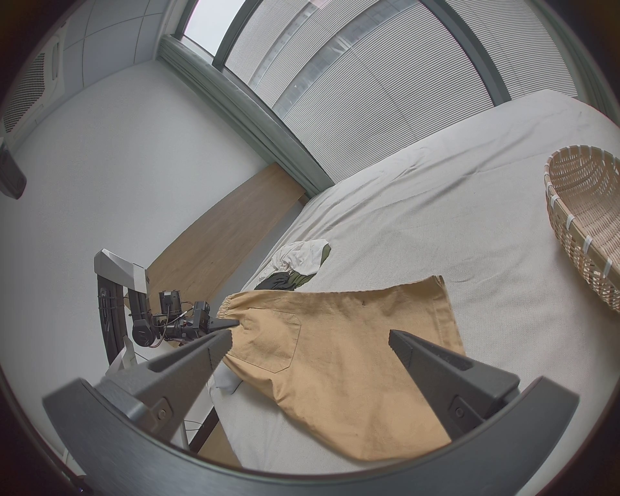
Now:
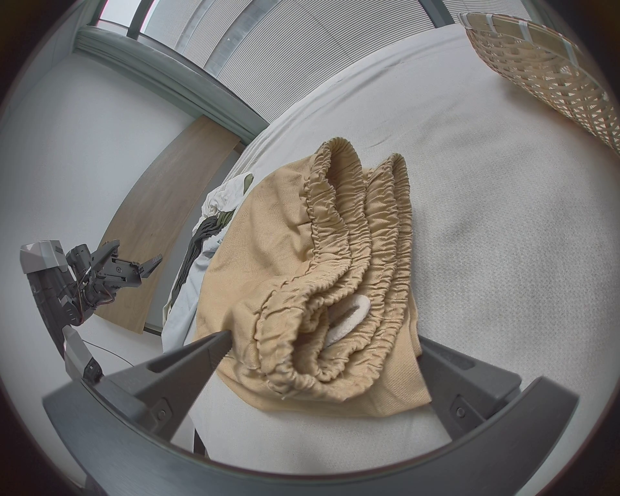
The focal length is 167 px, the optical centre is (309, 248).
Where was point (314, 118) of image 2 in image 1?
[396, 212]
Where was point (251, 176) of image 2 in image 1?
[328, 247]
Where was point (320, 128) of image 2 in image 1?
[407, 230]
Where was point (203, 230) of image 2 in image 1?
[274, 284]
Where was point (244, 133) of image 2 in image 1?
[310, 186]
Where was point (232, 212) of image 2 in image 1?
[307, 278]
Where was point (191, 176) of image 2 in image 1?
[257, 218]
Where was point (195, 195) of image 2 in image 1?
[259, 236]
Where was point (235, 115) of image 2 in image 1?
[305, 170]
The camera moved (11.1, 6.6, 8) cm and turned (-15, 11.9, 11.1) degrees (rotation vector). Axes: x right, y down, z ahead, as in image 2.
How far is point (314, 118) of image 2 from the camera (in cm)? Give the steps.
Same point in image 1: (396, 212)
Lens distortion: too large to triangulate
Depth ≈ 34.7 cm
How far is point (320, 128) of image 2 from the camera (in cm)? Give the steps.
Same point in image 1: (407, 230)
Lens distortion: too large to triangulate
Depth ≈ 28.9 cm
